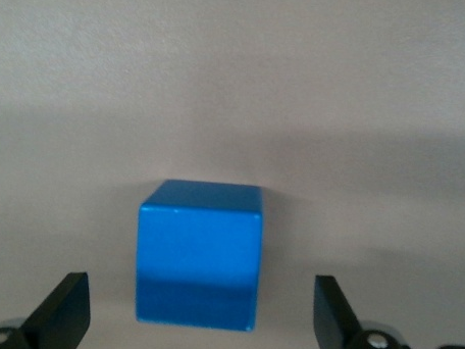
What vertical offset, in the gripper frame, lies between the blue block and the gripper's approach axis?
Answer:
Around 16 millimeters up, I think.
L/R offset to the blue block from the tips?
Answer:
Best guess: 2 millimeters to the left.
